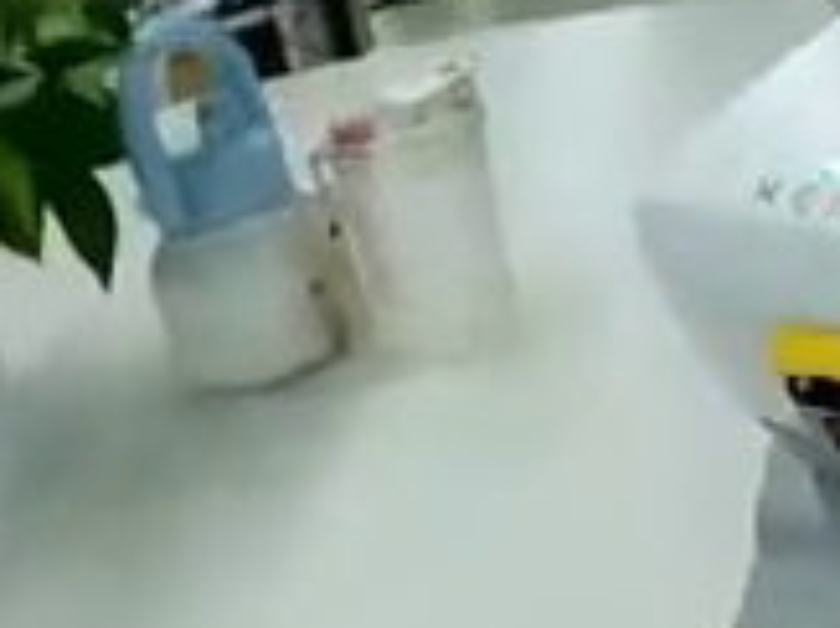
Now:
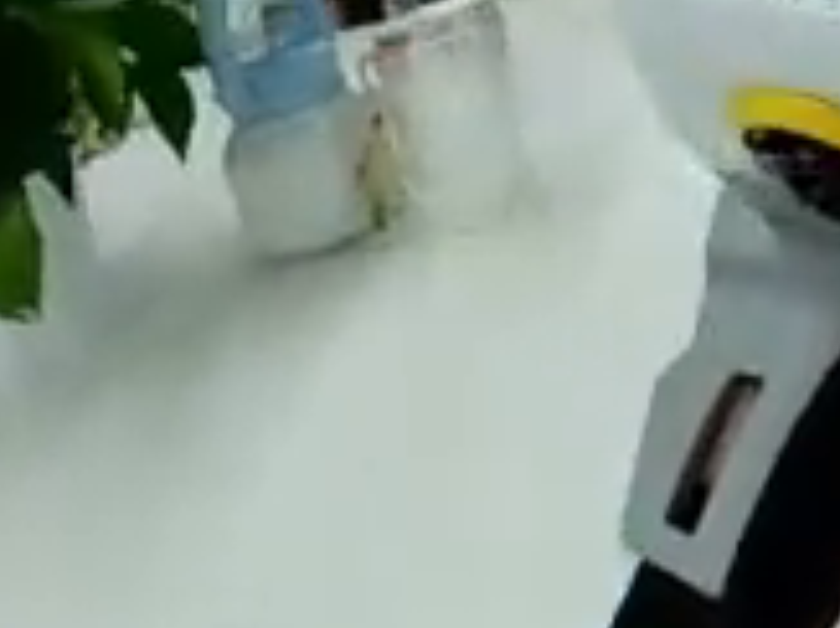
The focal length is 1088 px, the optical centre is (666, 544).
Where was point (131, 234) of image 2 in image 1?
[40, 348]
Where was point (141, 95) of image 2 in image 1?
[53, 210]
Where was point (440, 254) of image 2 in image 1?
[414, 389]
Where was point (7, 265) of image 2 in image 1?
out of view
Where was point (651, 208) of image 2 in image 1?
[660, 327]
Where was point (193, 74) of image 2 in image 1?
[111, 174]
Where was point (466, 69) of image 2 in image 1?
[438, 170]
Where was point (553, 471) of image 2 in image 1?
out of view
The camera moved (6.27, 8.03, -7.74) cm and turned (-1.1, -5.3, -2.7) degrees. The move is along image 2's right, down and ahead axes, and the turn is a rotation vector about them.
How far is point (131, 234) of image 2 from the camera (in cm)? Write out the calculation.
In image 1: (40, 348)
Lens distortion: too large to triangulate
Estimated depth ≈ 80.5 cm
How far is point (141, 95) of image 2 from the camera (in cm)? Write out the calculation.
In image 1: (53, 210)
Lens distortion: too large to triangulate
Estimated depth ≈ 54.5 cm
